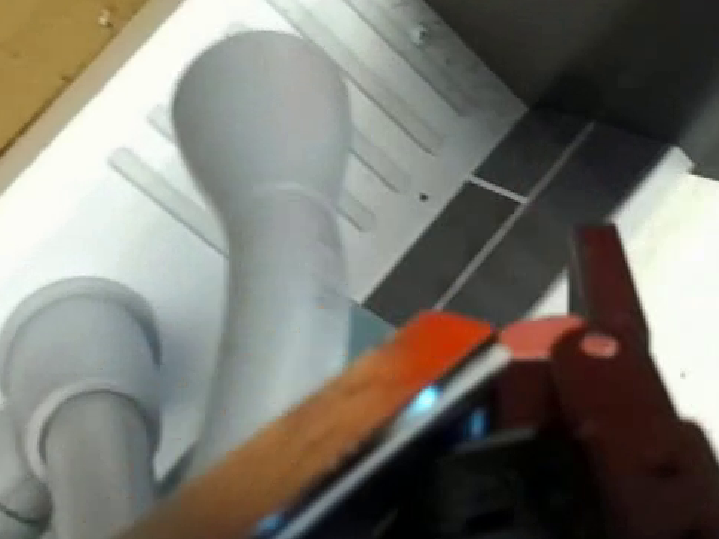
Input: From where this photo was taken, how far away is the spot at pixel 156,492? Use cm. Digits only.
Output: 27.7
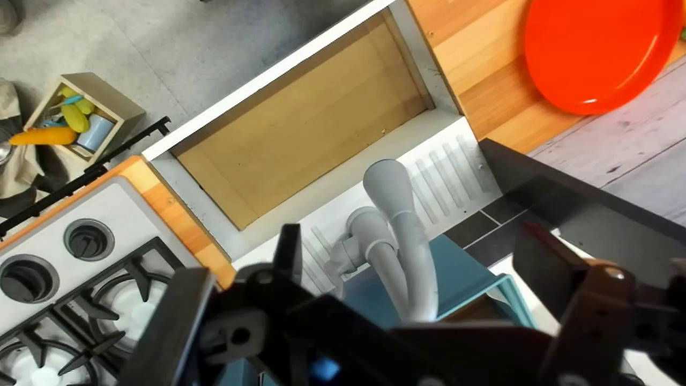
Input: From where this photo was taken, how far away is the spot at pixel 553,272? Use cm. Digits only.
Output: 13.2
